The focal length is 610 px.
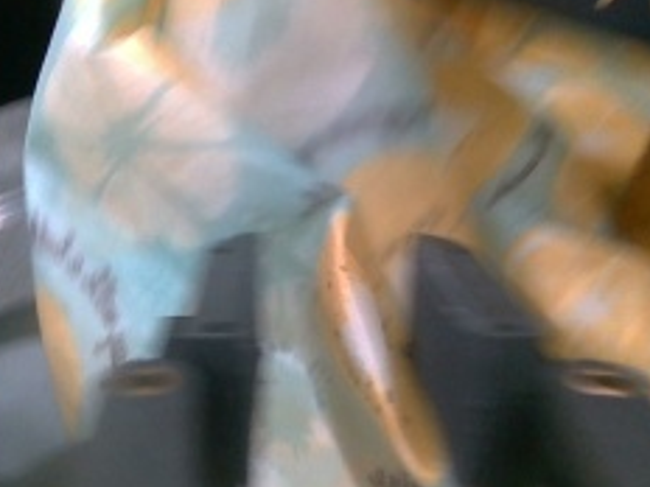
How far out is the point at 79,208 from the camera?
15.0 cm

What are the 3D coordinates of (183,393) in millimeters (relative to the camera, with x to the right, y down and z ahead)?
(-15, 16, 65)

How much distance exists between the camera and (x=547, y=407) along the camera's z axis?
0.070 m

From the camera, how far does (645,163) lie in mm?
178

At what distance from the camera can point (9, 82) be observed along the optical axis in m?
1.447

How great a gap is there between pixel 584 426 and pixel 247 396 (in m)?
0.039

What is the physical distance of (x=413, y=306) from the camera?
0.318 ft

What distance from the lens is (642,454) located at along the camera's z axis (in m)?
0.060

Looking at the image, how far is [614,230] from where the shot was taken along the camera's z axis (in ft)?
0.623

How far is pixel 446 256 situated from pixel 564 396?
3.4 centimetres

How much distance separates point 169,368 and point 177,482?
0.70 inches

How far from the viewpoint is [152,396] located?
6.5 cm

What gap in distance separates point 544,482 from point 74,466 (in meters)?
0.052

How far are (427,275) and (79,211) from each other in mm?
96

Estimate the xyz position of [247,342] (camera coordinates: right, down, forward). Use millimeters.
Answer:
(-10, 12, 76)

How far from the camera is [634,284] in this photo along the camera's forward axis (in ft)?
0.589

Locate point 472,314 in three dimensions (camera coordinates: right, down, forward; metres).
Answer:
(0.019, 0.009, 0.081)
